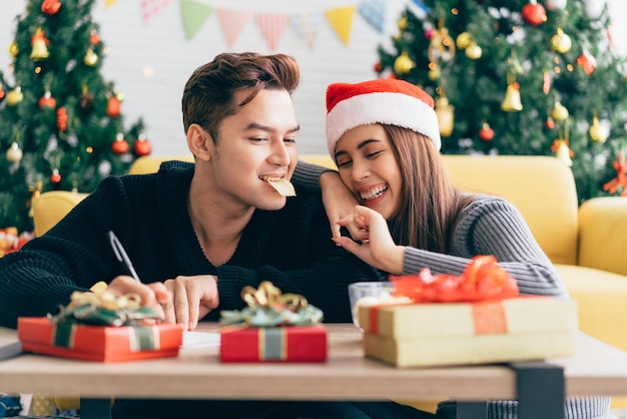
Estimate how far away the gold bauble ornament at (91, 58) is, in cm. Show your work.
Edges: (91, 48), (91, 66)
True span ≈ 8.9 cm
Span in pixels = 66 - 48 = 18 px
Focal length ≈ 750 px
Distance from the camera = focal length * true span / span in pixels = 750 * 8.9 / 18 = 370.8 cm
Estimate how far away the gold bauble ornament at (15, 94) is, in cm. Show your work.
Edges: (6, 102), (22, 92)
True span ≈ 8.8 cm
Span in pixels = sqrt((22 - 6)^2 + (102 - 92)^2) = 19 px
Distance from the camera = focal length * true span / span in pixels = 750 * 8.8 / 19 = 347.4 cm
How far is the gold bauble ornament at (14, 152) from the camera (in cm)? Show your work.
Edges: (14, 141), (14, 163)
True span ≈ 10.1 cm
Span in pixels = 163 - 141 = 22 px
Distance from the camera = focal length * true span / span in pixels = 750 * 10.1 / 22 = 344.3 cm
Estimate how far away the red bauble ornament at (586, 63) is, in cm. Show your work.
Edges: (580, 55), (594, 70)
True span ≈ 10.0 cm
Span in pixels = sqrt((594 - 580)^2 + (70 - 55)^2) = 21 px
Distance from the camera = focal length * true span / span in pixels = 750 * 10.0 / 21 = 357.1 cm
